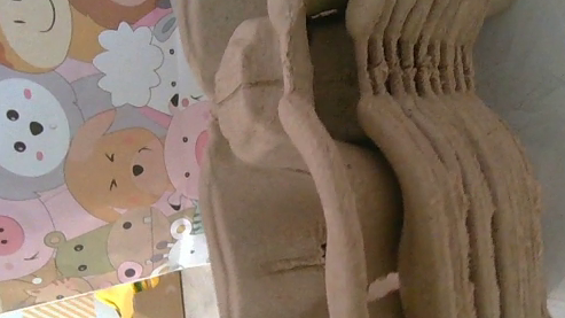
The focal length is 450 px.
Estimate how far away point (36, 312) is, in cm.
62.7
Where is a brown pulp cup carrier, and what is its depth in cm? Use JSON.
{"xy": [371, 212], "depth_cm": 10.0}
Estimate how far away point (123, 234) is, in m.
0.294
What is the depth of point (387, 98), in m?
0.106
